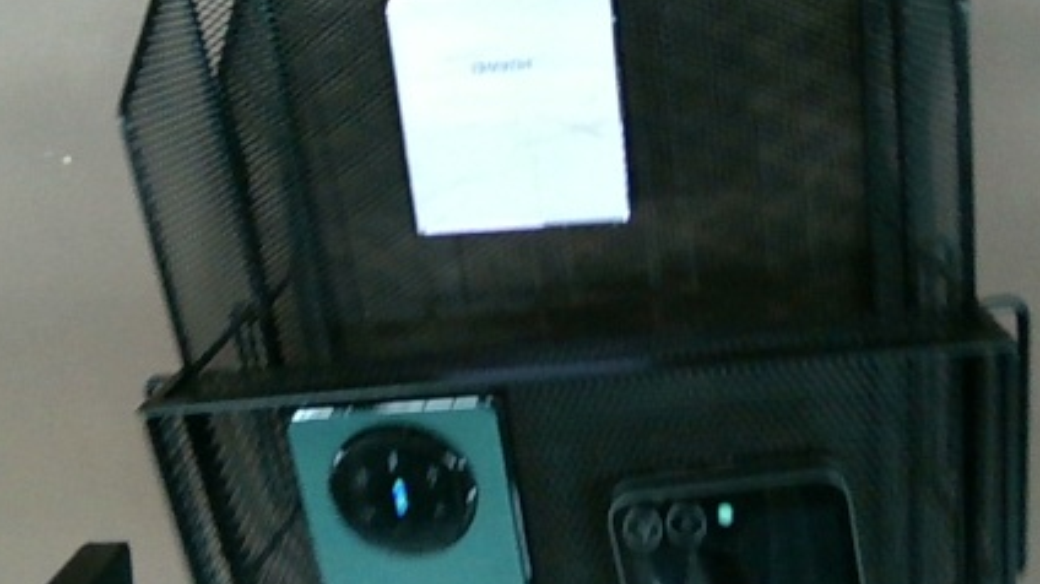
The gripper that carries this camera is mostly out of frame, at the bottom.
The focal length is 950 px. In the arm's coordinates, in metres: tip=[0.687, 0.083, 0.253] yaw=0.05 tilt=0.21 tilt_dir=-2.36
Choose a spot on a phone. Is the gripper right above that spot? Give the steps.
Phone: pixel (408, 491)
Going straight down, the gripper lands at: (543, 217)
Error right in the image ≈ -0.032 m
Error up in the image ≈ -0.058 m
Image right, in the arm's axes = (cos(yaw), sin(yaw)) = (cos(0.05), sin(0.05)) = (0.999, 0.050)
Image up, in the arm's axes = (-sin(yaw), cos(yaw)) = (-0.050, 0.999)
Move = error right · image right + error up · image up = -0.032 · (0.999, 0.050) + (-0.058) · (-0.050, 0.999) = (-0.029, -0.060) m
Goal = tip + move = (0.687, 0.083) + (-0.029, -0.060) = (0.658, 0.023) m
Distance to move = √((-0.029)² + (-0.060)²) = 0.067 m
Lined up (within 0.02 m)? 0.067 ≥ 0.02, so no
